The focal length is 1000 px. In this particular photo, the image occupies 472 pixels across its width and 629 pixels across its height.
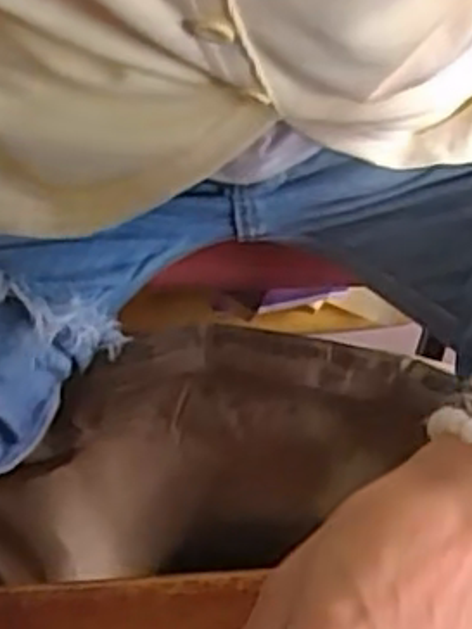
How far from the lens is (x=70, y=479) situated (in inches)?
26.54

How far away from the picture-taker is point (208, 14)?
1.009 feet

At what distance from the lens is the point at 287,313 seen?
68.6 cm

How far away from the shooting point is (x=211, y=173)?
0.432m

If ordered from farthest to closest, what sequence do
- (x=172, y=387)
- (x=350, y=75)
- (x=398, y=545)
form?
(x=172, y=387) > (x=350, y=75) > (x=398, y=545)

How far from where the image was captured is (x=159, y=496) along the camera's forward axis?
0.709 metres

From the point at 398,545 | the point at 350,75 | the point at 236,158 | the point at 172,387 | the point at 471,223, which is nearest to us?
the point at 398,545

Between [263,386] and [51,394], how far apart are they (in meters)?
0.160

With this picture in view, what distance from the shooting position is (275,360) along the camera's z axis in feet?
2.049

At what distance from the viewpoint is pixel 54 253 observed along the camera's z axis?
0.513 metres

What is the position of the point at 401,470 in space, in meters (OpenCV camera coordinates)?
(0.053, 0.050, 0.317)

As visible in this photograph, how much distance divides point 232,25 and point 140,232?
0.220 metres

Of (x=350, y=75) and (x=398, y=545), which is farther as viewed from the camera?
(x=350, y=75)

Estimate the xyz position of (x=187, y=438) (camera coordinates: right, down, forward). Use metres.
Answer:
(-0.033, 0.085, 0.684)

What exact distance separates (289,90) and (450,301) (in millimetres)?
183

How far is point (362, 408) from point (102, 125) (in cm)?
30.5

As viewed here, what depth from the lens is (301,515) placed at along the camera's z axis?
72.5 centimetres

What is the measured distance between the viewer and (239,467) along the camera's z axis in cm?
70.0

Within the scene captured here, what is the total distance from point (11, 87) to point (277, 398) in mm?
300

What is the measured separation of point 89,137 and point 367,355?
26.2cm

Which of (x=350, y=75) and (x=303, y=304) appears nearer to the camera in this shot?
(x=350, y=75)

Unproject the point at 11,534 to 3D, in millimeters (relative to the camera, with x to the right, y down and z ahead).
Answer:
(-135, 133, 596)
